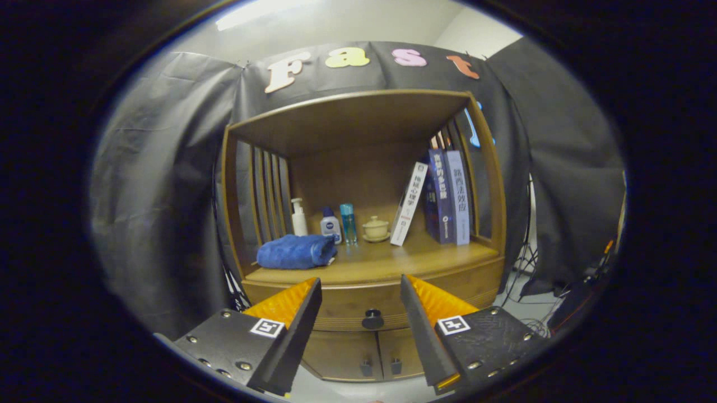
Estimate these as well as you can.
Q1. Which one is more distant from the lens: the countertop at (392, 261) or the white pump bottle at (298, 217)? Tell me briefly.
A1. The white pump bottle is the more distant one.

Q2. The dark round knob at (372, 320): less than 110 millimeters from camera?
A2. no

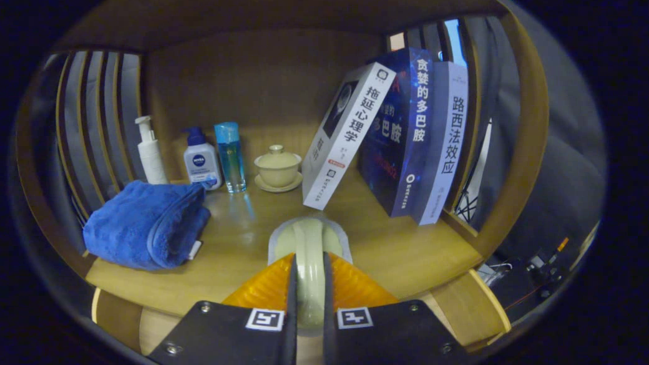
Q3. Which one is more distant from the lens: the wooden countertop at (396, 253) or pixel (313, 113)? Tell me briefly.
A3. Pixel (313, 113) is the more distant one.

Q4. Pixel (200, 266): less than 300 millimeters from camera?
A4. yes

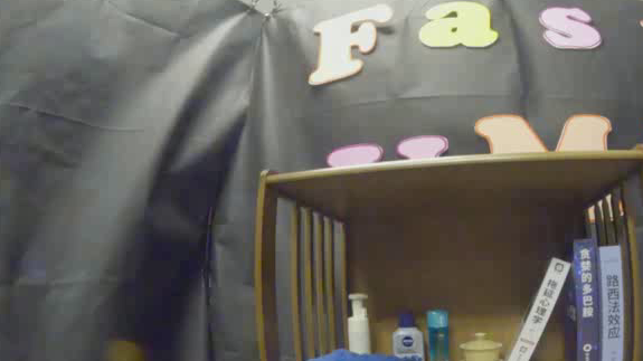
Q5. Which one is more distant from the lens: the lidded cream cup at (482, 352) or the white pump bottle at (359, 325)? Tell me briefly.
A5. The white pump bottle is the more distant one.

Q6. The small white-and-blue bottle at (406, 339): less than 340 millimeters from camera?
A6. no

